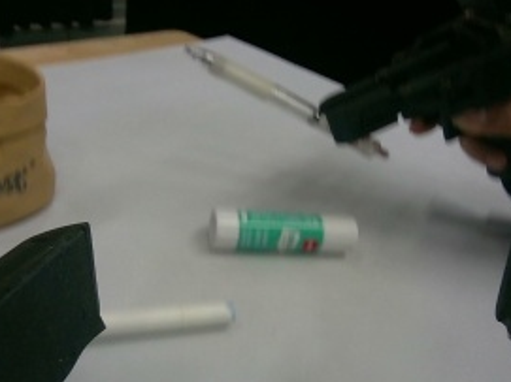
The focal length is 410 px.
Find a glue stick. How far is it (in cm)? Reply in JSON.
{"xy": [246, 230], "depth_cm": 25.1}
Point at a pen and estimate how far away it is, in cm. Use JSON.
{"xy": [223, 68], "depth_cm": 22.9}
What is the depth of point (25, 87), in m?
0.233
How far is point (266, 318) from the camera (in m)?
0.228
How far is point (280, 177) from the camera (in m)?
0.349
